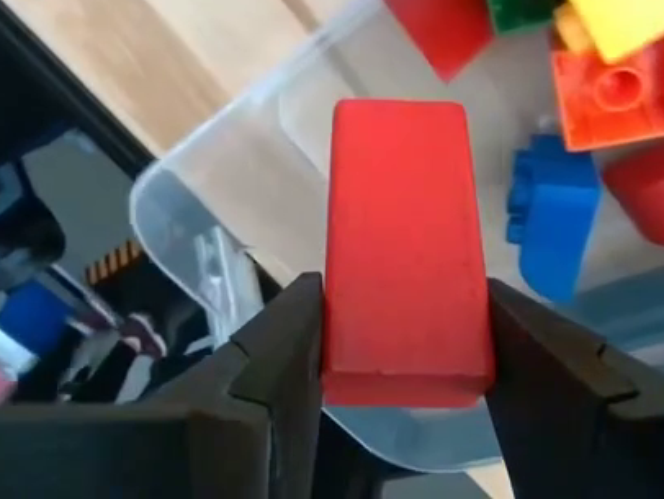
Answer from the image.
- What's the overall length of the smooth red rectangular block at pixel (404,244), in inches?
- I'd put the smooth red rectangular block at pixel (404,244) at 2.4 inches.
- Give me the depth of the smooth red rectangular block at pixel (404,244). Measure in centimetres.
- 9.7 centimetres or so.
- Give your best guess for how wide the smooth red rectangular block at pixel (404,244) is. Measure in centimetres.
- About 2.8 centimetres.
